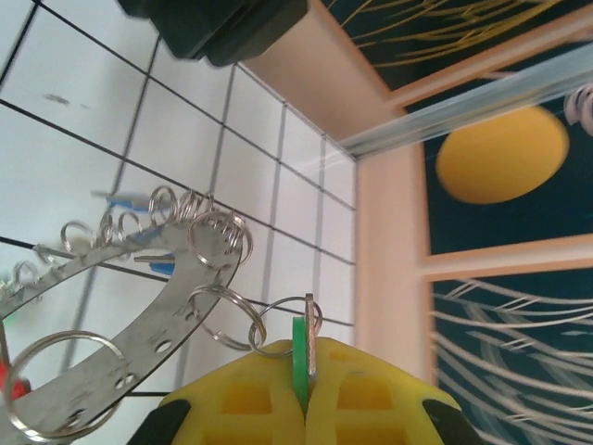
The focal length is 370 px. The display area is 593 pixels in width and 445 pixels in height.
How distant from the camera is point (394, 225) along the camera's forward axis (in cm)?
64.3

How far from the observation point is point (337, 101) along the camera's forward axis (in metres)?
0.629

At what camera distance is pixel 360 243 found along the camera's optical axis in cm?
66.1

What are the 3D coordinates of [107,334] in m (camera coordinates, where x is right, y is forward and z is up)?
(-0.155, 0.298, -0.088)

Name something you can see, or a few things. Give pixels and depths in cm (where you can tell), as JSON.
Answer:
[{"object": "green-tagged key", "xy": [300, 357], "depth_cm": 7.4}, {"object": "keyring", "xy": [119, 354]}]

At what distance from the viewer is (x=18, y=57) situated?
285 millimetres

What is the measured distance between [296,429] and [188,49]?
0.167 meters

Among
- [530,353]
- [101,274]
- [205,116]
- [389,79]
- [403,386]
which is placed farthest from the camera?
[389,79]

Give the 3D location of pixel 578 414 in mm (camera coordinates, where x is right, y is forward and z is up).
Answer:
(320, 412, -214)

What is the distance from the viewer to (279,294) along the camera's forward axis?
46.5cm

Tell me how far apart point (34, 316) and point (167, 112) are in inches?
8.95

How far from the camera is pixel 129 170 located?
1.114 feet

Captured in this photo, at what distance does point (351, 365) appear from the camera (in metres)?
0.075

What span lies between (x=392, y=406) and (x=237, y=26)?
0.548 ft

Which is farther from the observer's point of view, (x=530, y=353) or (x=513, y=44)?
(x=513, y=44)

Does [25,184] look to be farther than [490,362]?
No

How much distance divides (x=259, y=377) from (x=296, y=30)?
520 mm

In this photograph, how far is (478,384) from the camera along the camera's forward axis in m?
0.482
